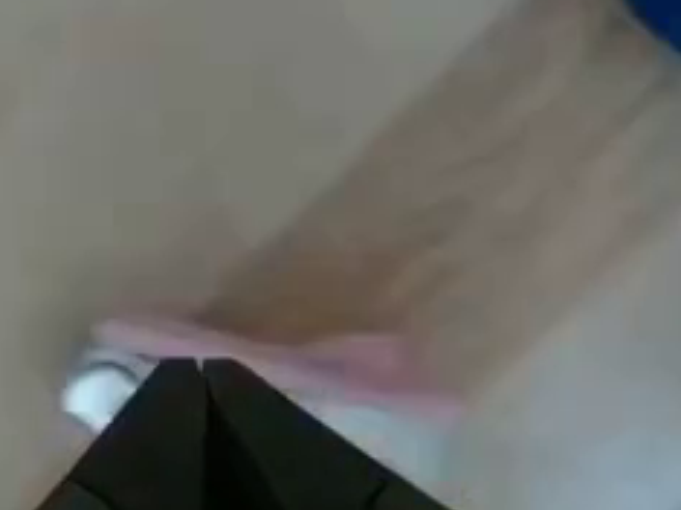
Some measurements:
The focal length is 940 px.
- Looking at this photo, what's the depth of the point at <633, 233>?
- About 0.165 meters from the camera.
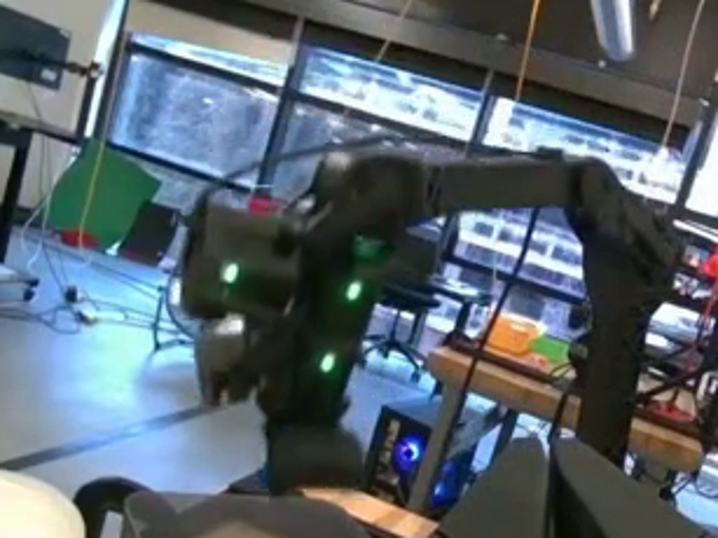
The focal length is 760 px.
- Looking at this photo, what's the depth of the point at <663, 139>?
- About 4.466 meters from the camera.
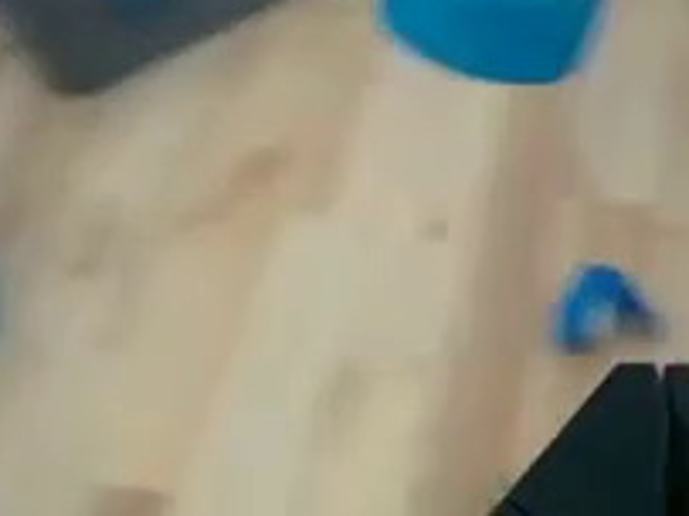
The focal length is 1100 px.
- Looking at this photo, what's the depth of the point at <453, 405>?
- About 0.465 meters from the camera.
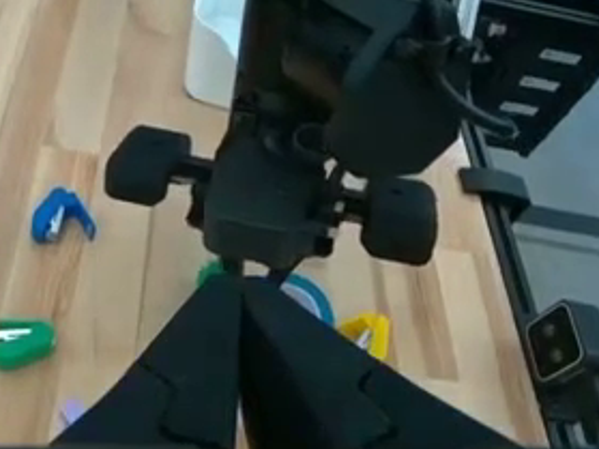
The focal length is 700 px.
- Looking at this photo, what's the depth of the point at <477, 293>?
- About 0.558 meters from the camera.
